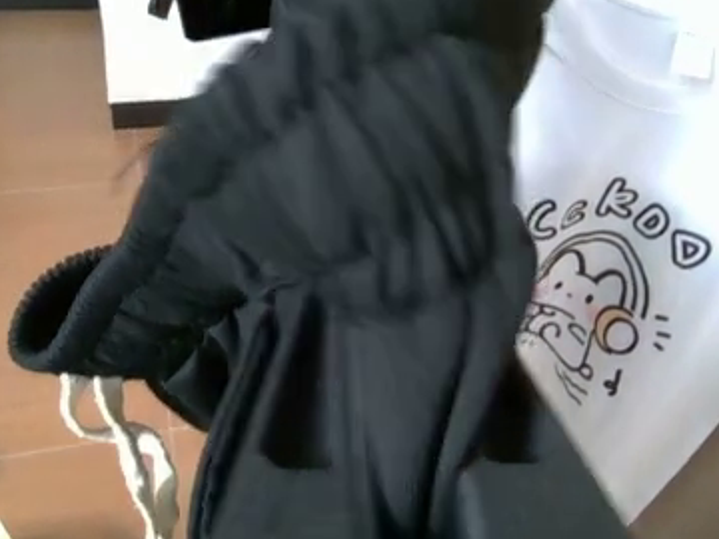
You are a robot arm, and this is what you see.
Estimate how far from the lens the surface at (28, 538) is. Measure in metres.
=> 1.11 meters
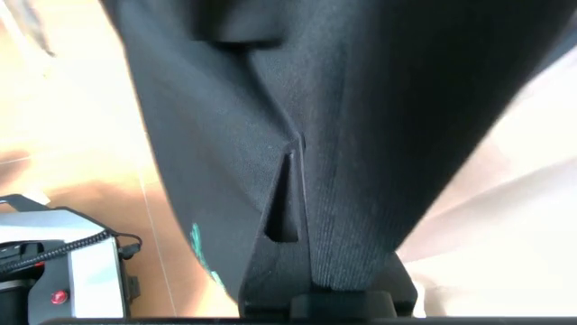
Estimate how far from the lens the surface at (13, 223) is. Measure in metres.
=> 0.73 meters
